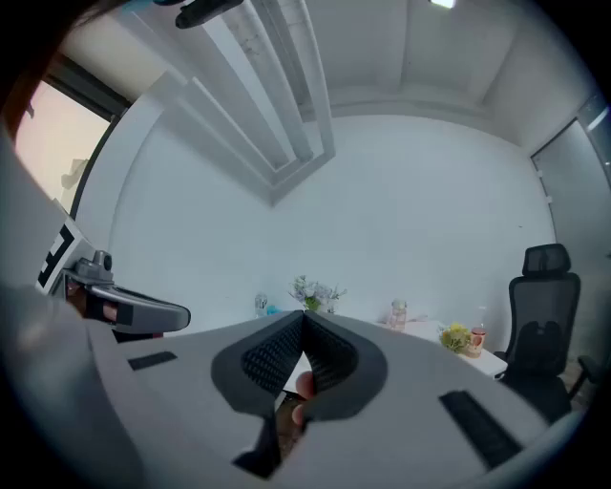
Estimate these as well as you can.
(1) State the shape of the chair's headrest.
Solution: Roughly rectangular with rounded corners
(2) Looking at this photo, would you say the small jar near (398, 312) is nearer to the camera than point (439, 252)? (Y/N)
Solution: Y
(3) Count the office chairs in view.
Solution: One office chair
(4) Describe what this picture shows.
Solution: A fisheye view past dark gripper jaws shows a white-walled room with flowers and glass containers on a white surface and a black office chair on the right.
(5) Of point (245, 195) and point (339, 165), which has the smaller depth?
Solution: Point (245, 195)
